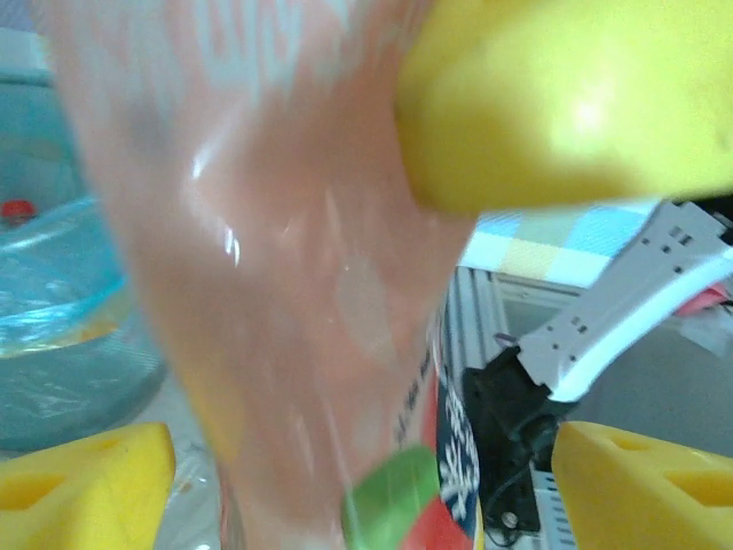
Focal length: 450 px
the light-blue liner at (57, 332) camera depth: 12.1 in
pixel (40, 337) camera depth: 11.8 in
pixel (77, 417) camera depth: 17.2 in
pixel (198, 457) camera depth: 17.6 in
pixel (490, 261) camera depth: 29.8 in
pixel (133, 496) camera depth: 3.1 in
